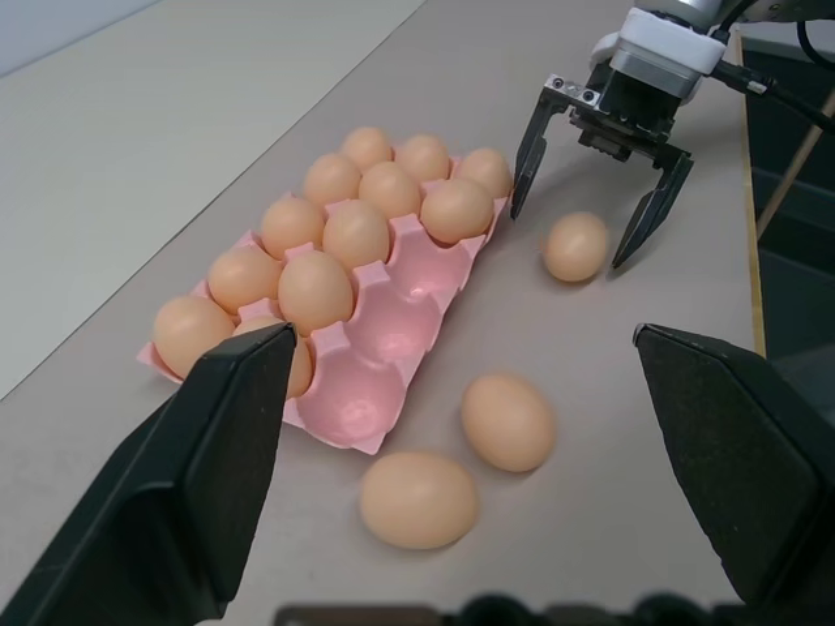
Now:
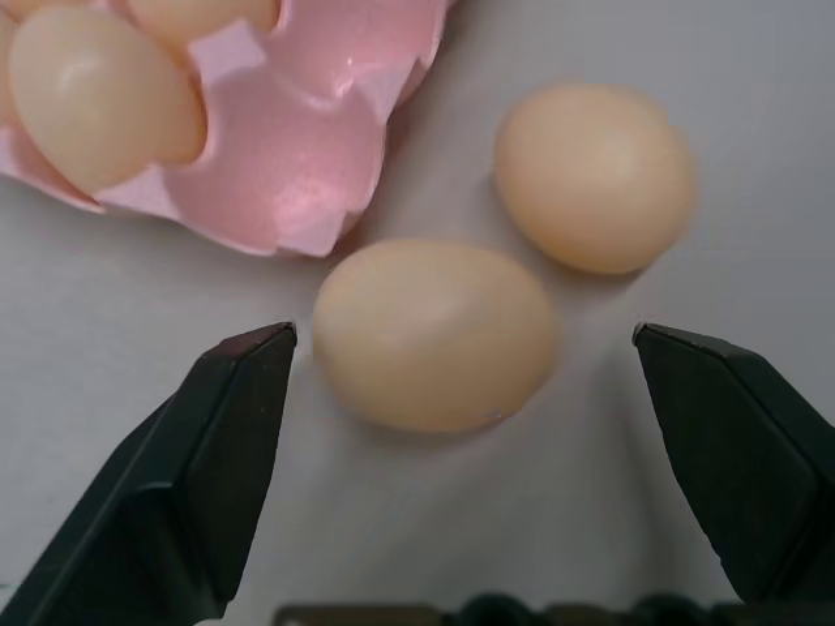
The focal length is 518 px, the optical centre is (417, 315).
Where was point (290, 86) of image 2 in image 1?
[359, 356]
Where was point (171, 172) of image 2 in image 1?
[298, 400]
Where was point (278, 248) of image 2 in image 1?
[351, 448]
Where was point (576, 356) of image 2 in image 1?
[492, 515]
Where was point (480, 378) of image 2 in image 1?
[440, 522]
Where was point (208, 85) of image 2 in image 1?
[319, 356]
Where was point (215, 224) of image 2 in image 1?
[318, 430]
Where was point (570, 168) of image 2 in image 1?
[491, 422]
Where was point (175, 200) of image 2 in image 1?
[302, 416]
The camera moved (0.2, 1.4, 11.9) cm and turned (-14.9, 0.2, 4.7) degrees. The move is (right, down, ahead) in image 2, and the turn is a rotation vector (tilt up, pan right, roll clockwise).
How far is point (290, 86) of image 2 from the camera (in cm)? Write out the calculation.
Same point in image 1: (359, 356)
Lens distortion: small
With the camera's turn undone = (359, 356) rotated by (14.9, -0.2, -4.7) degrees = (354, 225)
Disparity in y = 225 - 86 = 139 px
Pixels from centre = 225 - 315 = -90 px
Depth = (focal length · move down - pixels from centre · move ahead) / disparity = (518 · 1.4 - (-90) · 11.9) / 139 = (725.2 - (-1071)) / 139 = 1796.2 / 139 = 12.9 cm
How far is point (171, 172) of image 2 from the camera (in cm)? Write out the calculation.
Same point in image 1: (298, 400)
Lens distortion: small
With the camera's turn undone = (298, 400) rotated by (14.9, -0.2, -4.7) degrees = (299, 274)
Disparity in x = 299 - 171 = 128 px
Pixels from centre = 299 - 417 = -118 px
Depth = (focal length · move right - pixels from centre · move ahead) / disparity = (518 · 0.2 - (-118) · 11.9) / 128 = (103.6 - (-1404.2)) / 128 = 1507.8 / 128 = 11.8 cm
